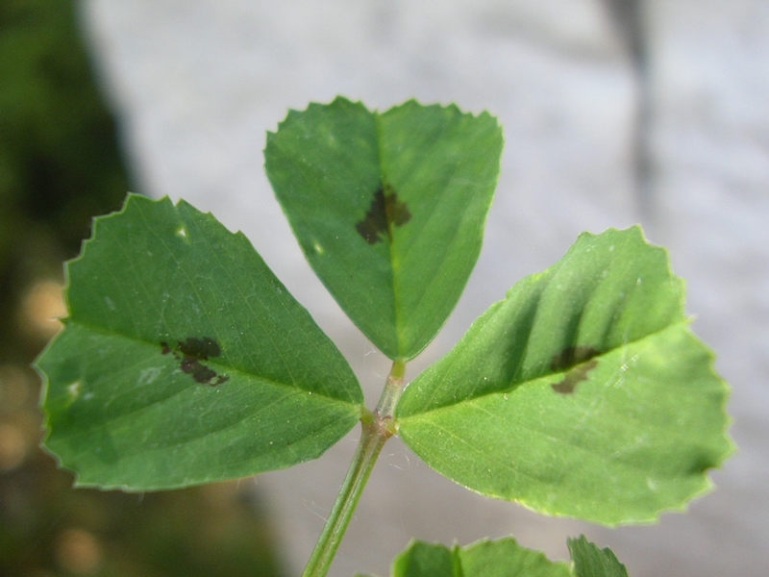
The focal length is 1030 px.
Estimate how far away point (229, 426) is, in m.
0.061
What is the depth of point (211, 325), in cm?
6.3
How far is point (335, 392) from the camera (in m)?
0.064
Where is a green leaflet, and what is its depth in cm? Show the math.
Pixel: (578, 391)
Edges: (405, 440), (710, 354)
Size in the image = sqrt((710 - 405)^2 + (440 - 354)^2) = 317 px
Physical size: about 1.8 cm
Depth = focal length * physical size / size in the image = 1030 * 1.8 / 317 = 5.8 cm
